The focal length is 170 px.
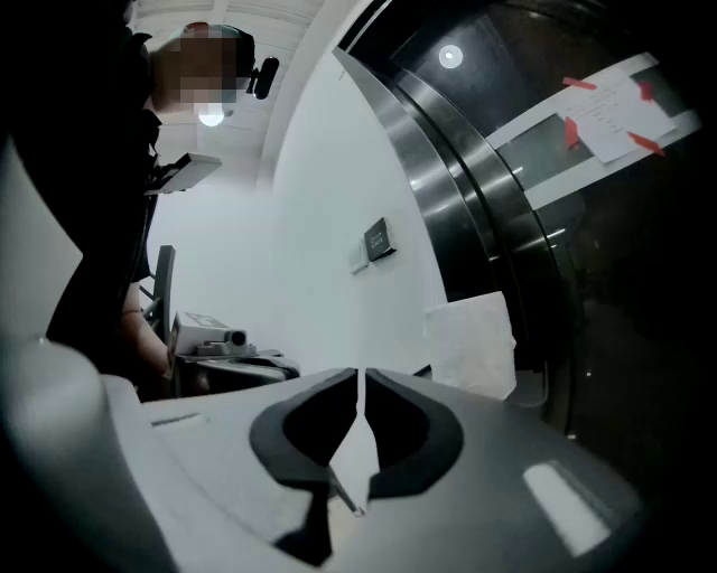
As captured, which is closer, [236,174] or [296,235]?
[296,235]

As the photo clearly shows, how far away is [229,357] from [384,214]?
42.3 centimetres

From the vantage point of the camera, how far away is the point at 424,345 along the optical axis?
0.32 m

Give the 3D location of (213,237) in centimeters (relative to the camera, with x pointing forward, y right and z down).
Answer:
(187.6, -203.1, -67.2)

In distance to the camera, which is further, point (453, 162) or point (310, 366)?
point (310, 366)

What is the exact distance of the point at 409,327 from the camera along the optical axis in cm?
35.5

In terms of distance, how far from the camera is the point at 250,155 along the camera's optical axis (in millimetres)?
2257

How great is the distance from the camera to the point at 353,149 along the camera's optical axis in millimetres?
525

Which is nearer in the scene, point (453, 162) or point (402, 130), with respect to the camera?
point (453, 162)

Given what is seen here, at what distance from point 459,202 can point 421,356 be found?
293mm

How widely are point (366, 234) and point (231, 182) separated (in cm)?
304.8

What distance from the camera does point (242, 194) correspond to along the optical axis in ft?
7.04

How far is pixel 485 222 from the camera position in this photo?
7.83 inches

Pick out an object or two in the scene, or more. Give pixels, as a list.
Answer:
- roll [473, 341]

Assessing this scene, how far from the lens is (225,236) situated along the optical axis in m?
1.96

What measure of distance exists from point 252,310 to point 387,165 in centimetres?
227.4

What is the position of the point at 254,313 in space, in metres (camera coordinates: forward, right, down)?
(1.994, -1.369, 0.365)

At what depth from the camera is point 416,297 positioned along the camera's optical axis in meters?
0.34
